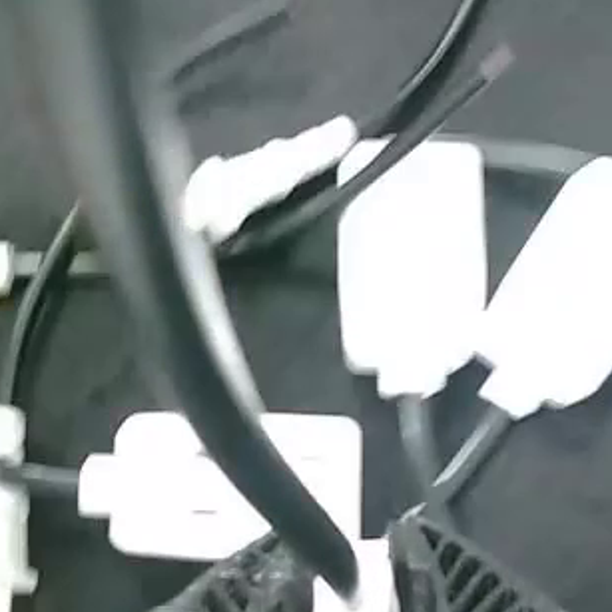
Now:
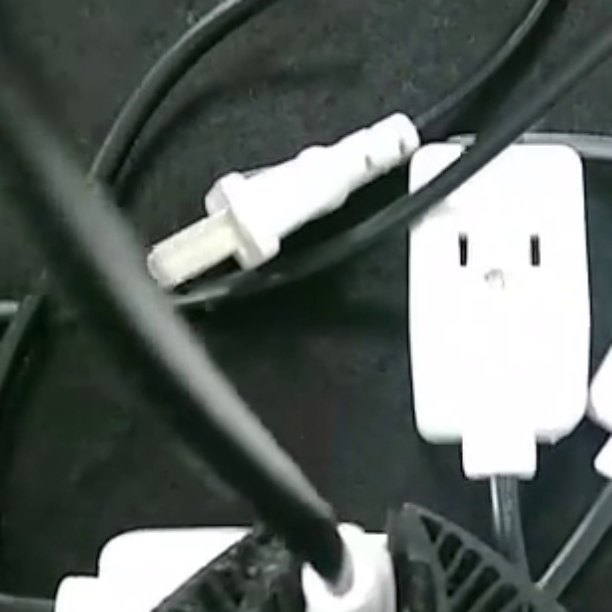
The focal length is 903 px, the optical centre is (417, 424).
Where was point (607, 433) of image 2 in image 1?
[488, 370]
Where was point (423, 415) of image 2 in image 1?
[355, 346]
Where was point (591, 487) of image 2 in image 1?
[476, 409]
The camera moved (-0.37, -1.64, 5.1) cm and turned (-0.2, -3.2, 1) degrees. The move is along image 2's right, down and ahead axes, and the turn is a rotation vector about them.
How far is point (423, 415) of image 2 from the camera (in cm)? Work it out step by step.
Match in image 1: (355, 346)
Lens distortion: small
With the camera's turn undone = (355, 346) rotated by (0.2, 3.2, -1) degrees = (404, 344)
Disparity in y = 344 - 415 = -71 px
Pixels from centre = 344 - 424 = -80 px
Depth = (focal length × move down - pixels from centre × move ahead) / disparity = (903 × (-1.64) - (-80) × 5.1) / (-71) = (-1480.92 - (-408)) / (-71) = -1072.92 / (-71) = 15.1 cm
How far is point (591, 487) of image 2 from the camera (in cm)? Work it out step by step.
Match in image 1: (476, 409)
Lens distortion: small
With the camera's turn undone = (476, 409) rotated by (0.2, 3.2, -1) degrees = (527, 404)
Disparity in y = 404 - 487 = -83 px
Pixels from centre = 404 - 424 = -20 px
Depth = (focal length × move down - pixels from centre × move ahead) / disparity = (903 × (-1.64) - (-20) × 5.1) / (-83) = (-1480.92 - (-102)) / (-83) = -1378.92 / (-83) = 16.6 cm
